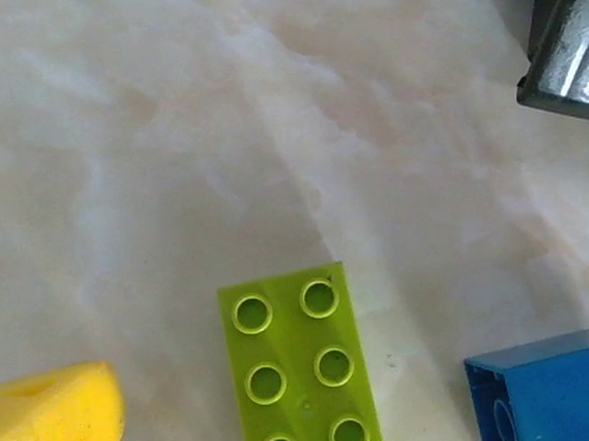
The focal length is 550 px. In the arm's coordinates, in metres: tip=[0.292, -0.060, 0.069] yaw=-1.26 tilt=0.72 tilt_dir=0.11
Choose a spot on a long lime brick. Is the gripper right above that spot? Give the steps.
Long lime brick: at (304, 405)
Spot straight below the gripper: (348, 376)
Gap right in the image ~ -0.009 m
Gap up in the image ~ -0.006 m
Image right, in the arm's axes = (cos(yaw), sin(yaw)) = (cos(-1.26), sin(-1.26)) = (0.306, -0.952)
Image up, in the arm's axes = (-sin(yaw), cos(yaw)) = (0.952, 0.306)
Move = gap right * image right + gap up * image up = -0.009 * (0.306, -0.952) + (-0.006) * (0.952, 0.306) = (-0.008, 0.007) m
Goal = tip + move = (0.292, -0.060) + (-0.008, 0.007) = (0.284, -0.053) m
Length of the move = sqrt((-0.008)**2 + 0.007**2) = 0.011 m
Lined up (within 0.02 m)? 0.011 < 0.02, so yes
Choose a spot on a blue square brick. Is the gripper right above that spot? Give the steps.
Blue square brick: at (561, 419)
Spot straight below the gripper: (348, 376)
Gap right in the image ~ 0.048 m
Gap up in the image ~ -0.009 m
Image right, in the arm's axes = (cos(yaw), sin(yaw)) = (cos(-1.26), sin(-1.26)) = (0.306, -0.952)
Image up, in the arm's axes = (-sin(yaw), cos(yaw)) = (0.952, 0.306)
Move = gap right * image right + gap up * image up = 0.048 * (0.306, -0.952) + (-0.009) * (0.952, 0.306) = (0.006, -0.048) m
Goal = tip + move = (0.292, -0.060) + (0.006, -0.048) = (0.298, -0.108) m
Length of the move = sqrt(0.006**2 + (-0.048)**2) = 0.048 m
Lined up (within 0.02 m)? 0.048 >= 0.02, so no
